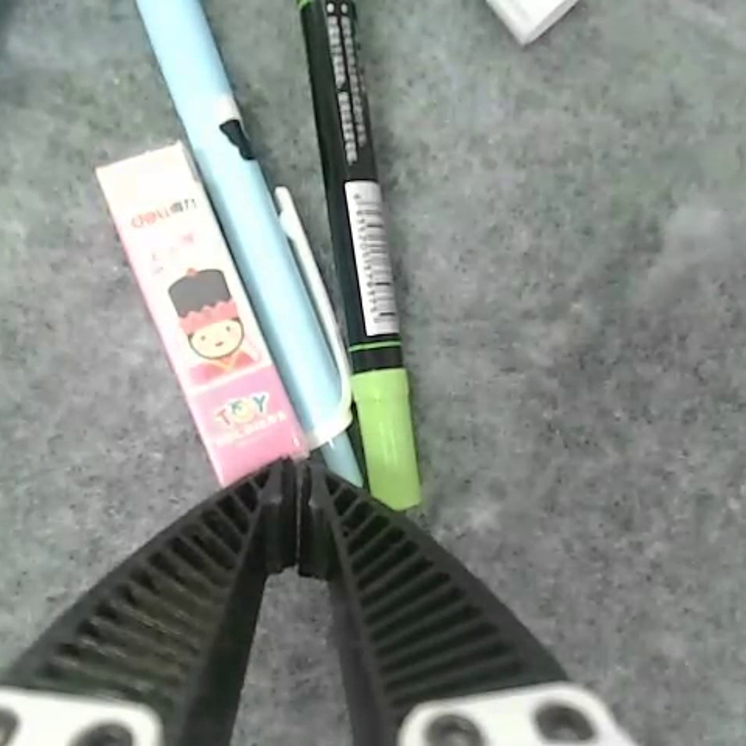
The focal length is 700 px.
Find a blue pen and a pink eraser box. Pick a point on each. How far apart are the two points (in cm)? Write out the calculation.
Blue pen: at (260, 233), depth ≈ 12.8 cm
Pink eraser box: at (162, 213), depth ≈ 12.1 cm
Difference in the image plane ≈ 1.6 cm
Depth difference = 12.8 − 12.1 = 0.7 cm
Distance = √(difference in the image plane² + depth difference²) = √(1.6² + 0.7²) = 1.7 cm
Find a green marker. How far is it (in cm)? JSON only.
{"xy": [379, 384], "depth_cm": 12.7}
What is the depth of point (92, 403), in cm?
13.2
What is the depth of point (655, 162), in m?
0.15
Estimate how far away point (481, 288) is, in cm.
14.1
